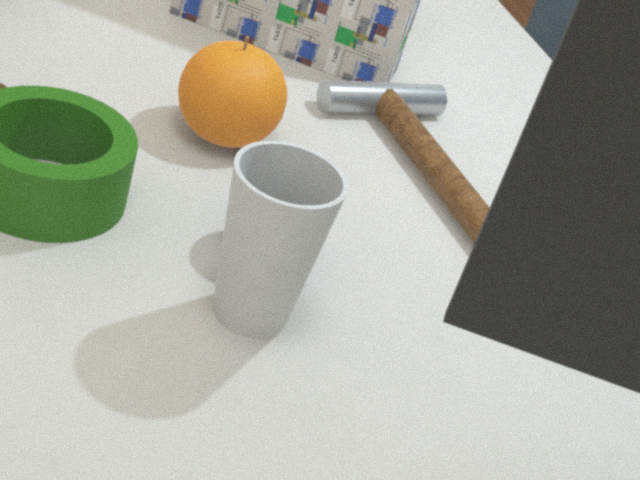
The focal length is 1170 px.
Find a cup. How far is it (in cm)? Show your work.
Position in the image: (273, 233)
Endpoints: (266, 337), (295, 144)
Apparent size = sqrt((295 - 266)^2 + (337 - 144)^2) = 195 px
True size ≈ 11.7 cm
Depth = focal length * true size / apparent size = 1170 * 11.7 / 195 = 70.2 cm
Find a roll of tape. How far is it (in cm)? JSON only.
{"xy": [59, 189], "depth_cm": 70.0}
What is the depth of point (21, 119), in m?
0.766
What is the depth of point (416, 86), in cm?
97.4
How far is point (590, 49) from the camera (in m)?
0.464
